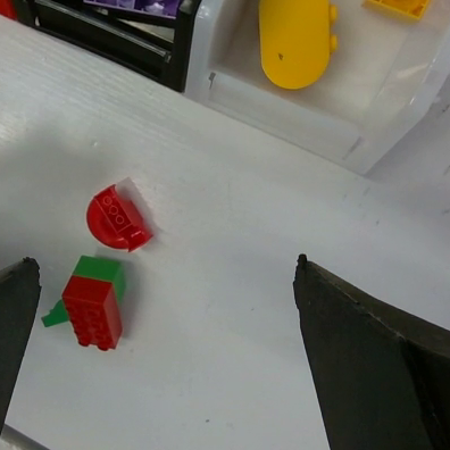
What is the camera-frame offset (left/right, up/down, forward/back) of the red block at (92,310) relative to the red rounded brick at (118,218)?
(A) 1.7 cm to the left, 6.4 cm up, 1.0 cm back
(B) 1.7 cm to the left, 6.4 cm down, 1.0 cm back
(B)
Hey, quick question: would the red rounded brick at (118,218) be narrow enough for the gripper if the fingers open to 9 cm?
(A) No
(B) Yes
(B)
